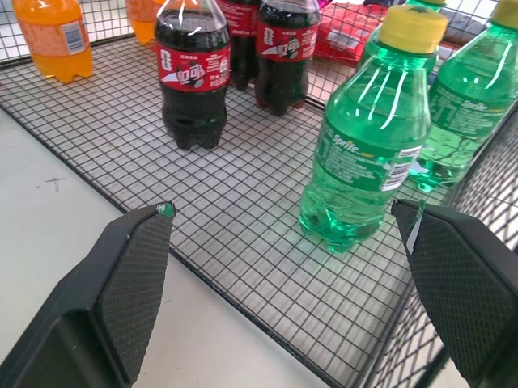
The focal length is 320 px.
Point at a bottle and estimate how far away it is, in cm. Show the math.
Position in the image: (369, 137)
Edges: (328, 103), (420, 150)
Apparent size = sqrt((420 - 328)**2 + (150 - 103)**2) = 103 px
Actual size ~ 5.8 cm
Distance = focal length * actual size / apparent size = 320 * 5.8 / 103 = 18.0 cm
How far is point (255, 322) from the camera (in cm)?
20.6
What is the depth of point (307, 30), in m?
0.309
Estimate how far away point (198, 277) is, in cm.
22.4
